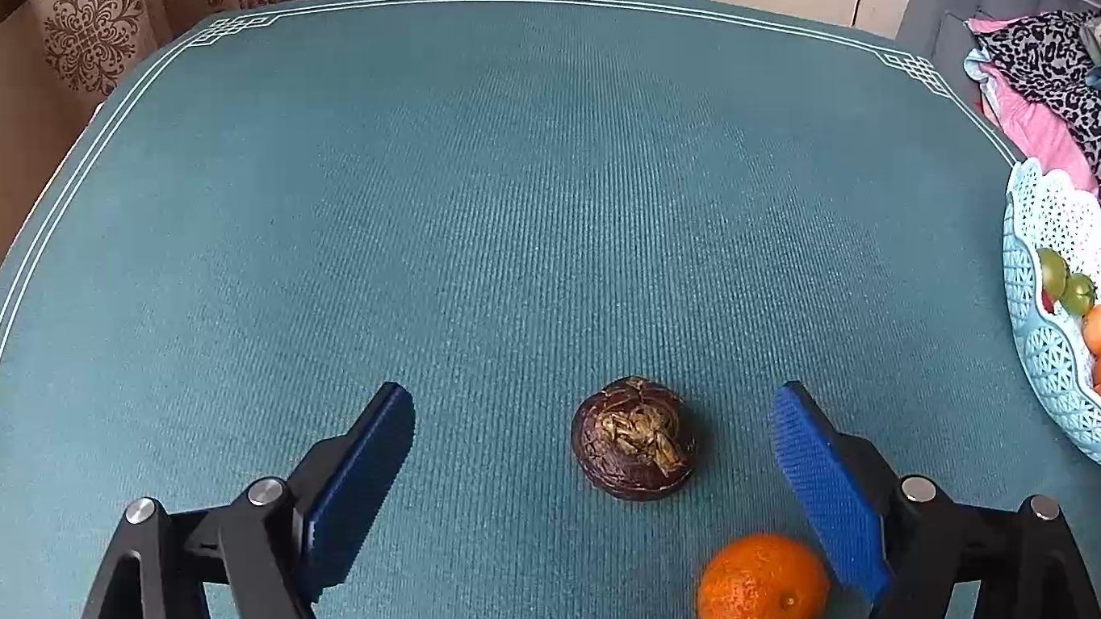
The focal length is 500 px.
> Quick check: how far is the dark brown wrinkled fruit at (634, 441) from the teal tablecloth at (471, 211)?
4.9 inches
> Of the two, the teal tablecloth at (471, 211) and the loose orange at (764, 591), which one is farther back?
the teal tablecloth
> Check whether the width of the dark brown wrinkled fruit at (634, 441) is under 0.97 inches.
no
